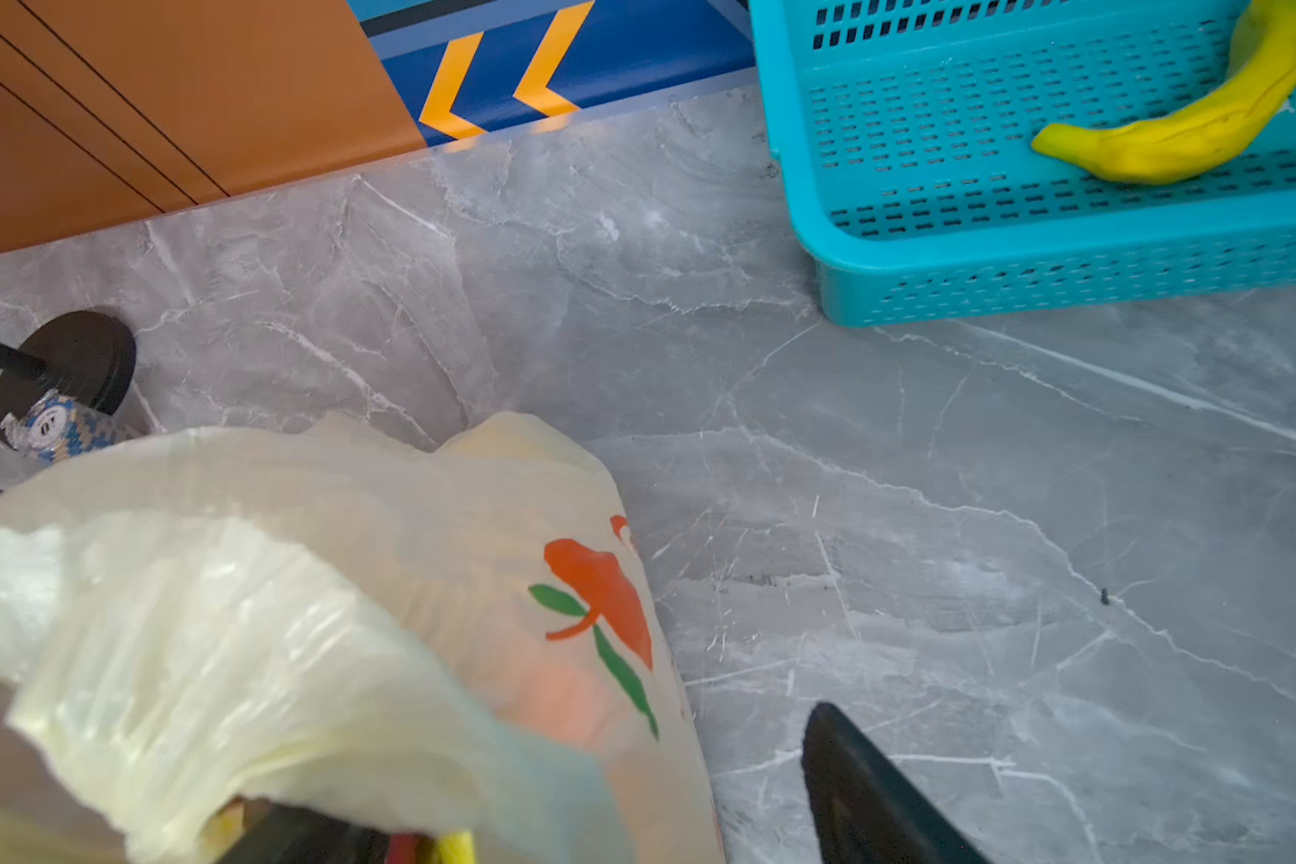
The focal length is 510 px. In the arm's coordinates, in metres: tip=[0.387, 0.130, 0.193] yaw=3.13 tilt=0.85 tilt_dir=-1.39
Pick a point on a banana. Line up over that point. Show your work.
Banana: at (1166, 150)
Going straight down, the gripper lands at: (670, 674)
Gap right in the picture ≈ 0.276 m
Gap up in the picture ≈ 0.239 m
Picture right, in the arm's axes = (cos(yaw), sin(yaw)) = (cos(3.13), sin(3.13)) = (-1.000, 0.012)
Picture up, in the arm's axes = (-sin(yaw), cos(yaw)) = (-0.012, -1.000)
Move = gap right × picture right + gap up × picture up = 0.276 × (-1.000, 0.012) + 0.239 × (-0.012, -1.000) = (-0.279, -0.236) m
Goal = tip + move = (0.387, 0.130) + (-0.279, -0.236) = (0.108, -0.106) m
Distance to move = √((-0.279)² + (-0.236)²) = 0.365 m
Lined up already (within 0.02 m)? 0.365 ≥ 0.02, so no
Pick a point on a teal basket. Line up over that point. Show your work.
Teal basket: at (913, 89)
Going straight down, the gripper lands at: (670, 674)
Gap right in the picture ≈ 0.181 m
Gap up in the picture ≈ 0.334 m
Picture right, in the arm's axes = (cos(yaw), sin(yaw)) = (cos(3.13), sin(3.13)) = (-1.000, 0.012)
Picture up, in the arm's axes = (-sin(yaw), cos(yaw)) = (-0.012, -1.000)
Move = gap right × picture right + gap up × picture up = 0.181 × (-1.000, 0.012) + 0.334 × (-0.012, -1.000) = (-0.185, -0.332) m
Goal = tip + move = (0.387, 0.130) + (-0.185, -0.332) = (0.202, -0.202) m
Distance to move = √((-0.185)² + (-0.332)²) = 0.380 m
Lined up already (within 0.02 m)? 0.380 ≥ 0.02, so no
